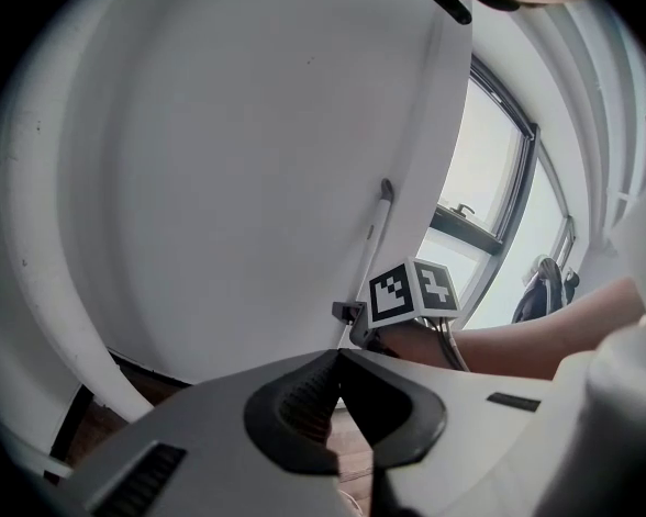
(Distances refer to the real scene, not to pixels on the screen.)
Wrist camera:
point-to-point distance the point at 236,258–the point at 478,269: 1260 millimetres
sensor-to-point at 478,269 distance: 805 millimetres
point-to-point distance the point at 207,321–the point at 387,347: 422 millimetres
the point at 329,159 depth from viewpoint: 247 millimetres
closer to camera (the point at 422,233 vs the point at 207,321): the point at 422,233
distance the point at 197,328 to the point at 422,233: 596 millimetres
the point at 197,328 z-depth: 370 millimetres
